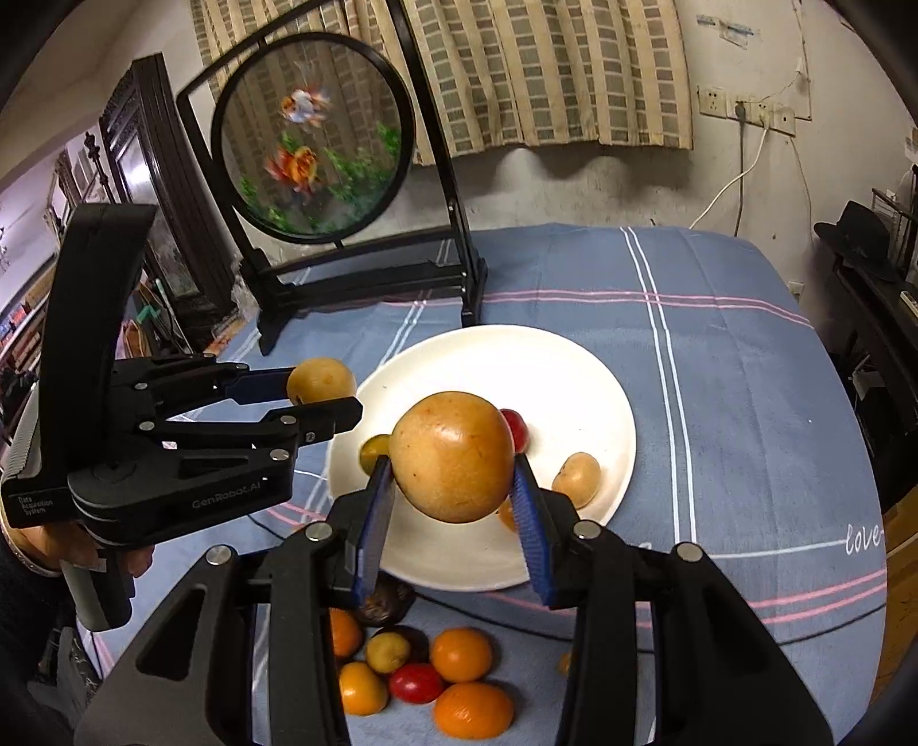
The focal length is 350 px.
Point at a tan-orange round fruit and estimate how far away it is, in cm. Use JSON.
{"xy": [451, 446], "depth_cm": 10.1}
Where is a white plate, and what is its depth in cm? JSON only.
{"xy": [572, 405], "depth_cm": 29.8}
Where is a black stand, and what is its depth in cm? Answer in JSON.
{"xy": [279, 299], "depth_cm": 53.2}
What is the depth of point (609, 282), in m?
0.398
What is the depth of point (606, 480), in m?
0.228
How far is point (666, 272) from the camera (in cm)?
38.1
